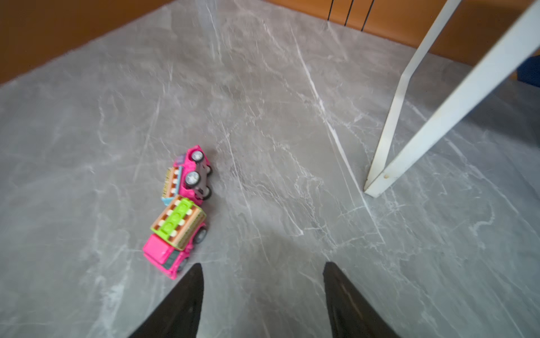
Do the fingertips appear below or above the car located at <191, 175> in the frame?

below

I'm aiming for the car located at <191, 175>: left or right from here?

left

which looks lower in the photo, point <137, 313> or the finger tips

point <137, 313>

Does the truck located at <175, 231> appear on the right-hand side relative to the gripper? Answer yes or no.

no

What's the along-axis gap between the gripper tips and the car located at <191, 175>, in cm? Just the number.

7.7

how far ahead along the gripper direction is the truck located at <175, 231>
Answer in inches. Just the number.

1.5

